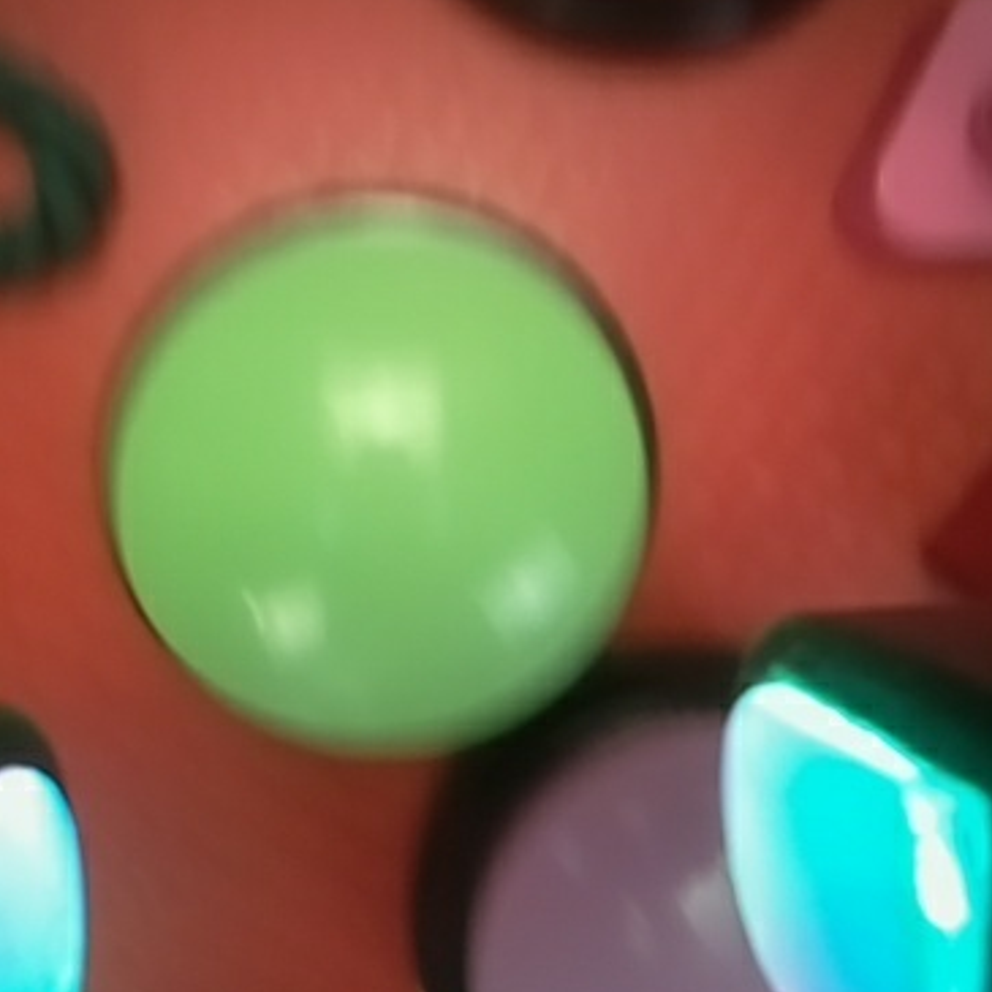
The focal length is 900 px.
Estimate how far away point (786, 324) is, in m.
0.152
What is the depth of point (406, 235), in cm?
12.0
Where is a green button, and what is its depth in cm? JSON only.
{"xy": [379, 455], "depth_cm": 11.7}
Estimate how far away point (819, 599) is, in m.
0.153
